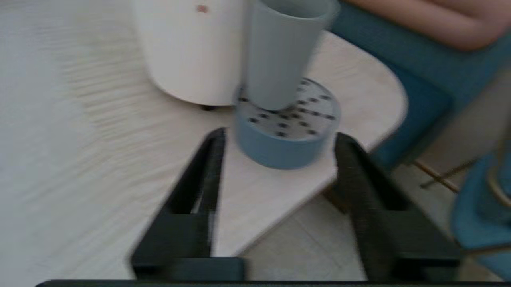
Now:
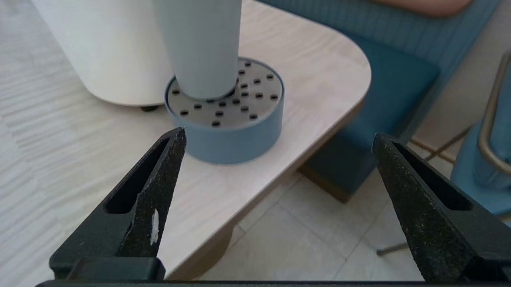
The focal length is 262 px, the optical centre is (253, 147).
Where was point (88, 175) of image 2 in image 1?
[158, 161]
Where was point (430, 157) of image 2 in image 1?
[432, 182]
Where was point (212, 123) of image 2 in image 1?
[277, 133]
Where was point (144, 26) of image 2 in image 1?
[229, 40]
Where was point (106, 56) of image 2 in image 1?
[188, 60]
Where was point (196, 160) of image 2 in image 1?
[253, 161]
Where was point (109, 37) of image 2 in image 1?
[197, 45]
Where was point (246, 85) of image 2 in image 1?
[303, 102]
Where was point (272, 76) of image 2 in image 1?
[328, 98]
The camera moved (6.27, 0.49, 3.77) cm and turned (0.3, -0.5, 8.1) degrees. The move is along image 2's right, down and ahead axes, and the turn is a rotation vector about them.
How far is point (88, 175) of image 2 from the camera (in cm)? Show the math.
In image 1: (158, 161)
Lens distortion: small
With the camera's turn undone = (158, 161) rotated by (-0.3, 0.5, -8.1) degrees = (164, 175)
Disparity in x = 164 - 88 = 76 px
Pixels from centre = 164 - 253 = -89 px
Depth = (focal length × move right - pixels from centre × move ahead) / disparity = (262 × 6.27 - (-89) × 3.77) / 76 = (1642.74 - (-335.53)) / 76 = 1978.27 / 76 = 26.0 cm
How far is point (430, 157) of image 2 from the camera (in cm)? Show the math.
In image 1: (432, 182)
Lens distortion: small
With the camera's turn undone = (432, 182) rotated by (-0.3, 0.5, -8.1) degrees = (439, 158)
Disparity in x = 439 - 430 = 9 px, too small to triangulate
Depth by eye ≈ 115.0 cm
